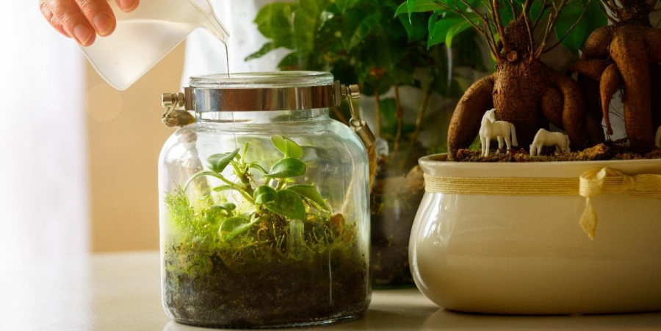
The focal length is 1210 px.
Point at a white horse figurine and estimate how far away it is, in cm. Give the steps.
Pixel: (496, 132)
Edge pixels: (482, 120), (517, 146)
Span in the image = √((517 − 482)² + (146 − 120)²) = 44 px
Physical span ≈ 3.8 cm
Depth = focal length × physical span ÷ span in the image = 1210 × 3.8 ÷ 44 = 104.5 cm
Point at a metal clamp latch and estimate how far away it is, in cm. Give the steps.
Pixel: (355, 118)
Edge pixels: (345, 85), (368, 147)
Span in the image = √((368 − 345)² + (147 − 85)²) = 66 px
Physical span ≈ 6.2 cm
Depth = focal length × physical span ÷ span in the image = 1210 × 6.2 ÷ 66 = 113.7 cm
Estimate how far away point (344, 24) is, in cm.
120.4
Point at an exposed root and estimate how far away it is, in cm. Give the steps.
Pixel: (635, 83)
Edge pixels: (628, 26), (643, 151)
Span in the image = √((643 − 628)² + (151 − 26)²) = 126 px
Physical span ≈ 10.9 cm
Depth = focal length × physical span ÷ span in the image = 1210 × 10.9 ÷ 126 = 104.7 cm
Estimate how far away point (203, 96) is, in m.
1.061
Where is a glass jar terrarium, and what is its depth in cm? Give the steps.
Pixel: (262, 204)
Edge pixels: (253, 74), (271, 326)
Span in the image = √((271 − 253)² + (326 − 74)²) = 253 px
Physical span ≈ 21.9 cm
Depth = focal length × physical span ÷ span in the image = 1210 × 21.9 ÷ 253 = 104.7 cm
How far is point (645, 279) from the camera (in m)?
1.029
